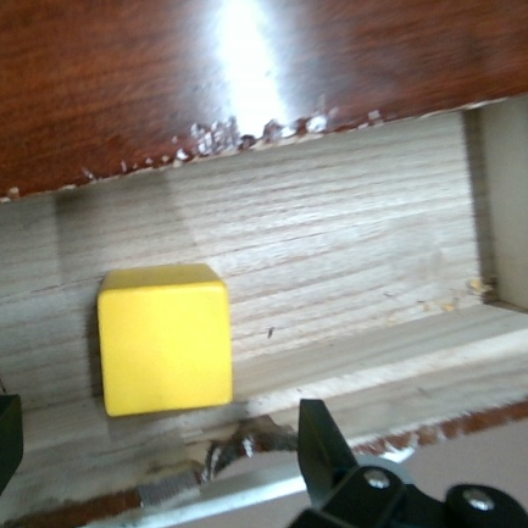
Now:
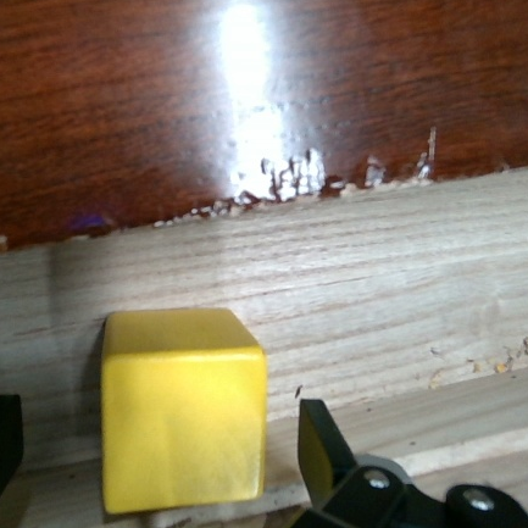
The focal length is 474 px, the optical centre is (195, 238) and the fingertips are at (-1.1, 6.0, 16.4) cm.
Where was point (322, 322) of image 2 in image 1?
[287, 272]
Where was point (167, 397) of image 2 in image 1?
[150, 323]
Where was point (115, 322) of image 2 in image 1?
[111, 275]
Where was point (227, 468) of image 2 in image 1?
[201, 379]
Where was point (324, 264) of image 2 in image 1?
[285, 223]
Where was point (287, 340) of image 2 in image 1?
[258, 289]
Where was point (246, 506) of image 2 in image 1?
[222, 415]
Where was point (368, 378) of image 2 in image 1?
[331, 319]
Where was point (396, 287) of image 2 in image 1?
[350, 240]
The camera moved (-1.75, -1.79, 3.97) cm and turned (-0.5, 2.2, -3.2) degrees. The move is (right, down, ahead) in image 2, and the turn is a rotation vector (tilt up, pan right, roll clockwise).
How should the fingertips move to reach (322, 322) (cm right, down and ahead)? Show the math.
In image 1: (287, 272)
Lens distortion: small
With the camera's turn undone = (287, 272) rotated by (0.5, -2.2, 3.2) degrees = (266, 272)
Shift in x = 266 − 322 = -56 px
Pixels from centre = 266 − 195 = 71 px
Depth = (focal length × move right − pixels from centre × move ahead) / shift = (474 × (-1.75) − 71 × 3.97) / (-56) = (-829.5 − 281.87) / (-56) = -1111.37 / (-56) = 19.8 cm
Right of the camera = (x − centre x) × depth / focal length = (322 − 195) × 19.8 / 474 = 5.3 cm
Down from the camera = (y − centre y) × depth / focal length = (322 − 238) × 19.8 / 474 = 3.5 cm
From the fingertips = (right, down, depth) − fingertips = (5.3, 3.5, 19.8) − (-1.1, 6.0, 16.4) = (6.4, -2.5, 3.4) cm
If I closed now, would that point be between the fingertips? no
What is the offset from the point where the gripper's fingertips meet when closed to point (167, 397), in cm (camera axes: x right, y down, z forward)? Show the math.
In image 1: (150, 323)
Lens distortion: small
With the camera's turn undone = (150, 323) rotated by (0.5, -2.2, 3.2) degrees = (127, 316)
Shift in y = 316 − 397 = -81 px
Pixels from centre = 316 − 238 = 78 px
Depth = (focal length × move down − pixels from centre × move ahead) / shift = (474 × (-1.79) − 78 × 3.97) / (-81) = (-848.46 − 309.66) / (-81) = -1158.12 / (-81) = 14.3 cm
Right of the camera = (x − centre x) × depth / focal length = (167 − 195) × 14.3 / 474 = -0.8 cm
Down from the camera = (y − centre y) × depth / focal length = (397 − 238) × 14.3 / 474 = 4.8 cm
From the fingertips = (right, down, depth) − fingertips = (-0.8, 4.8, 14.3) − (-1.1, 6.0, 16.4) = (0.3, -1.2, -2.1) cm
If I closed now, would that point be between the fingertips? maybe
